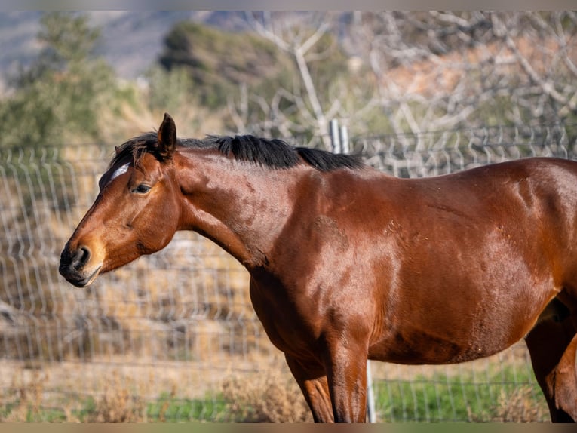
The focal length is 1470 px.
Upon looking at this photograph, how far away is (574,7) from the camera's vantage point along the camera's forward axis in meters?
8.51

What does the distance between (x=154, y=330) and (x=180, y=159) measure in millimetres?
7295

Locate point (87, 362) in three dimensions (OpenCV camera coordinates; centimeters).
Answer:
(-181, 132, 1332)

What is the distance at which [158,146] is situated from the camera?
7.42 metres

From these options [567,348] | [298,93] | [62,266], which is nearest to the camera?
[62,266]

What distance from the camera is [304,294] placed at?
7.36m

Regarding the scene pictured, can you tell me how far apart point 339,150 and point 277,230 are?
3.63m

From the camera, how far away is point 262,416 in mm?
11617

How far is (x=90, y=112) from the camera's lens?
30001 millimetres

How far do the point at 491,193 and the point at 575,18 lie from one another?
41.7 feet

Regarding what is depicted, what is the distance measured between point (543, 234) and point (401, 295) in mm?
956

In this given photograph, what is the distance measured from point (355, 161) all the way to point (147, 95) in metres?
34.6

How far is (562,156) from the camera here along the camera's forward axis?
11765 millimetres

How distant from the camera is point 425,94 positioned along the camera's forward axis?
104ft

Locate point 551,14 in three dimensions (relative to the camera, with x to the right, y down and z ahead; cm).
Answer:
(418, -320, 2339)

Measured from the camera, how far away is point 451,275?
308 inches

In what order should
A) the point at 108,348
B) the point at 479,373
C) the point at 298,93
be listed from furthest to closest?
the point at 298,93, the point at 108,348, the point at 479,373

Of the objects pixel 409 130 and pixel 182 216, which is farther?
pixel 409 130

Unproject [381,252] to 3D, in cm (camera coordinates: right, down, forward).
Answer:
(49, 19, 773)

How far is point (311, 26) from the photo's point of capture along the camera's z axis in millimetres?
32312

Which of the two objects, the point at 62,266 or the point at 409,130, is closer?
the point at 62,266

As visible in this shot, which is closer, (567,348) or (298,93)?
(567,348)

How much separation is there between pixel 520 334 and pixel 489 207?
736 mm
